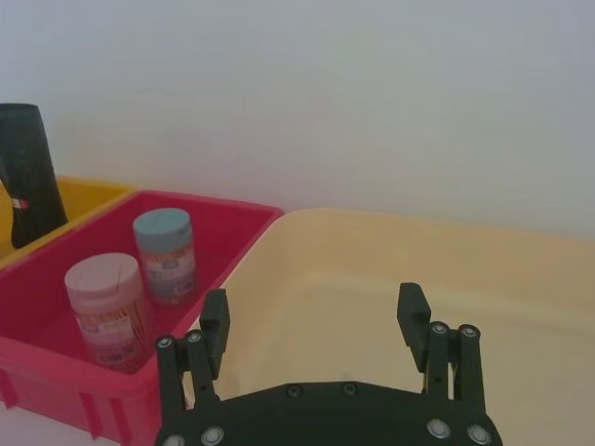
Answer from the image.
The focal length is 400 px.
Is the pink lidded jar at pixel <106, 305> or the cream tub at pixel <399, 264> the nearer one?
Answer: pink lidded jar
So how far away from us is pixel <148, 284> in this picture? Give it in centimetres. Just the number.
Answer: 36.8
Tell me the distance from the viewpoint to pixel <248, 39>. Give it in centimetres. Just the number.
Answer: 38.8
